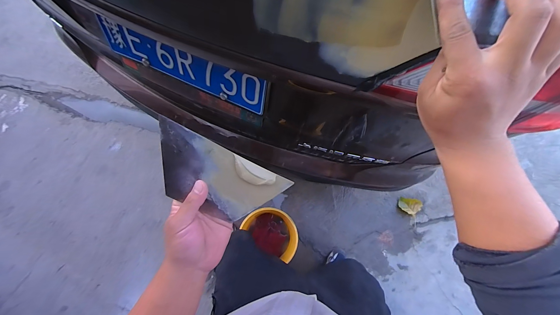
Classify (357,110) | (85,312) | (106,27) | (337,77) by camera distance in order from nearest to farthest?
(337,77)
(357,110)
(106,27)
(85,312)

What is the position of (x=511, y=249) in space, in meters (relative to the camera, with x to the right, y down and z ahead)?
(0.217, 0.087, 0.222)

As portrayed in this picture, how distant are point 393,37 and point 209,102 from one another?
490 mm

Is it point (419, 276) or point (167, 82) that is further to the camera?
point (419, 276)

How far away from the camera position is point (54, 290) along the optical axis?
1.17 m

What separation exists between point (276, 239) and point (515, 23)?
3.742ft

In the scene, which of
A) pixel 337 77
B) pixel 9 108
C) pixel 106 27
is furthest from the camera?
pixel 9 108

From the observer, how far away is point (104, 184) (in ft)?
4.46

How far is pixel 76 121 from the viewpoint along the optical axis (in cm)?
145.9

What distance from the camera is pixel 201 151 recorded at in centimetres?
29.6

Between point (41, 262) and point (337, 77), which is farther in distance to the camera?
point (41, 262)

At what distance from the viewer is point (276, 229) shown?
1227 millimetres

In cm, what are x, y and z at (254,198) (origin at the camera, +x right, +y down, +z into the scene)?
(-3.6, 5.8, 33.2)

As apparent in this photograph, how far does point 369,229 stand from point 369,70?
1.15 metres

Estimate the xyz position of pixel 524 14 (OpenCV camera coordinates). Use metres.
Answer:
(0.185, -0.109, 0.179)

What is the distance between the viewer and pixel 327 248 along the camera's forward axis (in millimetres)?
1273

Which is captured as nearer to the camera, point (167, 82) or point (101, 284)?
point (167, 82)

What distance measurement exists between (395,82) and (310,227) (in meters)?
1.07

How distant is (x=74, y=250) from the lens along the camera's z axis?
1.25 metres

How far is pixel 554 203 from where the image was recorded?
4.294ft

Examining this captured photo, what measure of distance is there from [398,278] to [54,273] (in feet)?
5.74

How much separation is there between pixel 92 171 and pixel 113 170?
117 millimetres

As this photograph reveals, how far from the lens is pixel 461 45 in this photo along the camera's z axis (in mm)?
203
